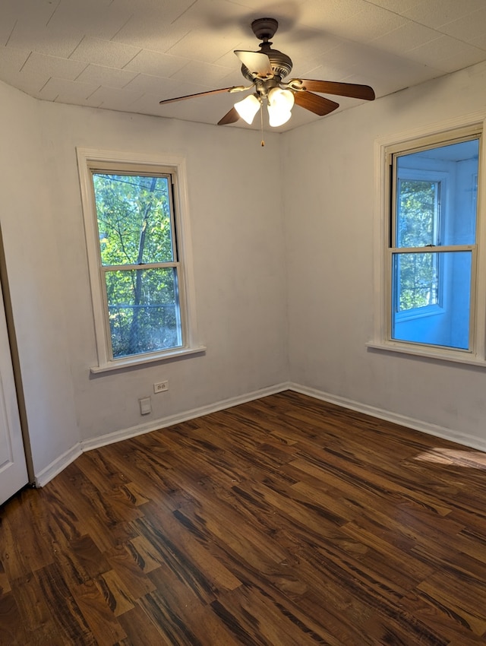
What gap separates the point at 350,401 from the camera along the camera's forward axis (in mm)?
4023

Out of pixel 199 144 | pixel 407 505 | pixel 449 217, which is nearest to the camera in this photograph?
pixel 407 505

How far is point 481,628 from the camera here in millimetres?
1678

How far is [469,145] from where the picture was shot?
2996 millimetres

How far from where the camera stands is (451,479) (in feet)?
8.97

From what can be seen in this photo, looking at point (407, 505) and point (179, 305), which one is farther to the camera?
point (179, 305)

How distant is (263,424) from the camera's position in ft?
12.3

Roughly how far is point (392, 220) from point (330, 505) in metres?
2.23

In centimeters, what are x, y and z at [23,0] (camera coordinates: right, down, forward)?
(-92, -136, 184)

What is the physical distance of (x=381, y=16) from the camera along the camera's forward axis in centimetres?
214

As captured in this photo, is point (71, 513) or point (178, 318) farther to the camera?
point (178, 318)

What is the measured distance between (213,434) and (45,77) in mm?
2748

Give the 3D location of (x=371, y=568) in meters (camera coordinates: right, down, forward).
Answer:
(0.60, 1.13, 2.03)

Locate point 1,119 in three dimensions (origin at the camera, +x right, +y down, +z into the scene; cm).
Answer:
(-146, -123, 265)

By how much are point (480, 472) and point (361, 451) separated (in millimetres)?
758

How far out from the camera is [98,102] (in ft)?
10.4

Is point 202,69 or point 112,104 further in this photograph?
point 112,104

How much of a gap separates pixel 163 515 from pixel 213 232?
2.39 m

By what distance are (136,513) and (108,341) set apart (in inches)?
56.2

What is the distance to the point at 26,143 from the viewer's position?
2.87 metres

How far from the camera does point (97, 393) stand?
3.45m

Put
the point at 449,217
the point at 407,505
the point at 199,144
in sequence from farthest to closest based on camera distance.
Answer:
the point at 199,144
the point at 449,217
the point at 407,505

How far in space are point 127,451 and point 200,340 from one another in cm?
114
